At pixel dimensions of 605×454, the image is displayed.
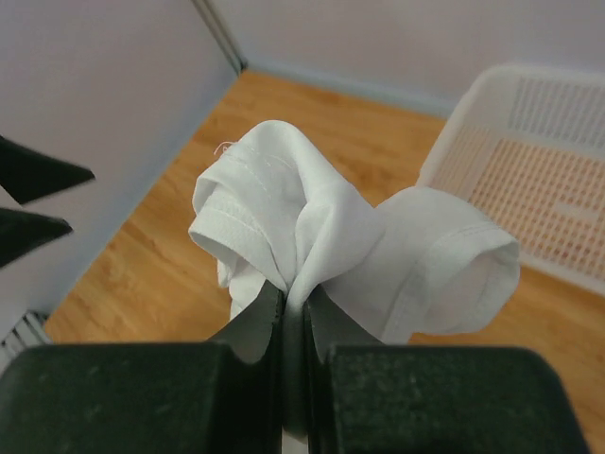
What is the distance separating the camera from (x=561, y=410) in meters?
0.030

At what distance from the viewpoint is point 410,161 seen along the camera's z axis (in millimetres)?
604

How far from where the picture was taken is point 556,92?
47.5 cm

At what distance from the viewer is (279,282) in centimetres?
11.8

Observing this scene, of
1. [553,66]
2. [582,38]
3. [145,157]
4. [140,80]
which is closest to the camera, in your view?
[582,38]

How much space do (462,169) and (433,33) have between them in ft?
0.662

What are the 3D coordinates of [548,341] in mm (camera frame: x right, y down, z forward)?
(298, 139, 430)

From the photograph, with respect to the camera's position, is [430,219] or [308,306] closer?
[308,306]

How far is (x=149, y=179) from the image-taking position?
32.42 inches

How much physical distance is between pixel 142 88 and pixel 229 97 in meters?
0.188

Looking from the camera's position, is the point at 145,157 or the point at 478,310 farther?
the point at 145,157

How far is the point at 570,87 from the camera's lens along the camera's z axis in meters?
0.460

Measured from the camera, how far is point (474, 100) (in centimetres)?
49.3

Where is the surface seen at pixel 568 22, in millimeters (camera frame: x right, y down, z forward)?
(308, -231, 413)

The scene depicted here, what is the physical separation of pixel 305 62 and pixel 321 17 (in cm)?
13.8

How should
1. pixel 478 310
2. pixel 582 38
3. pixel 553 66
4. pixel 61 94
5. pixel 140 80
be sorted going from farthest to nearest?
1. pixel 140 80
2. pixel 61 94
3. pixel 553 66
4. pixel 582 38
5. pixel 478 310

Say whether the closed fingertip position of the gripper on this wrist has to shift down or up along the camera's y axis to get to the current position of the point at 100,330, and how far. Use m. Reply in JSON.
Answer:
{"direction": "down", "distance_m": 0.174}

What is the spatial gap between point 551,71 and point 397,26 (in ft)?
0.722

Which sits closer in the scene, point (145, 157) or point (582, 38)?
point (582, 38)

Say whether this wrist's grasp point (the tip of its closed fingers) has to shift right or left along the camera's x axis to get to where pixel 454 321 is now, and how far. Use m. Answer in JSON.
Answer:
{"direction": "right", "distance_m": 0.067}

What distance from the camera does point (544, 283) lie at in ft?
1.504

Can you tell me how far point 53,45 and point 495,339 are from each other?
807 mm

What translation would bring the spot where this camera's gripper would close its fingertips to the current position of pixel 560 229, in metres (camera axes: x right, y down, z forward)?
(0.345, -0.015, 0.326)

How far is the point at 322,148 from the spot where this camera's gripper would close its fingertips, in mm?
559

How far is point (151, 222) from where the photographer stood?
74.9cm

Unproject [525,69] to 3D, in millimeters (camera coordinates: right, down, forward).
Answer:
(302, -208, 482)

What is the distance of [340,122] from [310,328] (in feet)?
2.135
